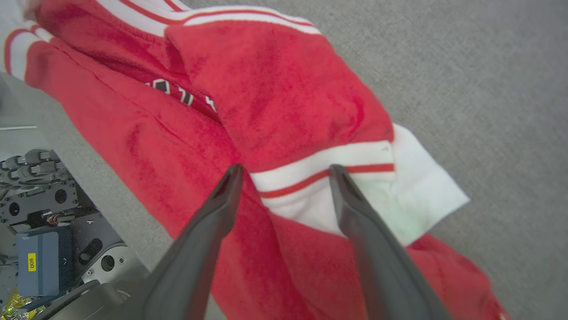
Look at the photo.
Which of the point at (224,26) and the point at (454,125) is at the greater distance from the camera?
point at (454,125)
the camera and the point at (92,88) more than 10 cm apart?
Yes.
distance from camera to the point at (136,140), in centimetres? Leave out the unit.
12.6
